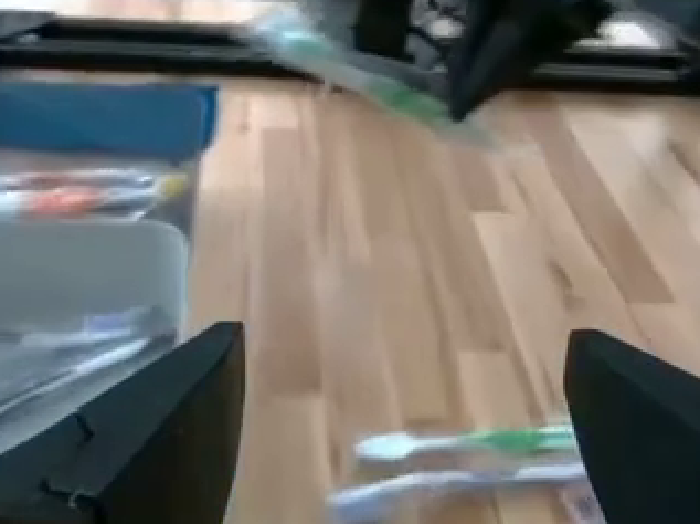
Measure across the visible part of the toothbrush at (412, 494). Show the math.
Real span ≈ 13.1 cm
Edges: (330, 512), (555, 464)
Span in pixels = √((555 − 330)² + (512 − 464)²) = 230 px
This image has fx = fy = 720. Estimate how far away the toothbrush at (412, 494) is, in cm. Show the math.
Distance from the camera = focal length × real span ÷ span in pixels = 720 × 13.1 ÷ 230 = 41.0 cm
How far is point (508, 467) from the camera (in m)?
0.402
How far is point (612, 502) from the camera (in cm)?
9.2
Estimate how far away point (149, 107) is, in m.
0.582
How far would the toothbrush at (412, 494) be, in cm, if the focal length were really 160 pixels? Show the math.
Distance from the camera = focal length × real span ÷ span in pixels = 160 × 13.1 ÷ 230 = 9.1 cm
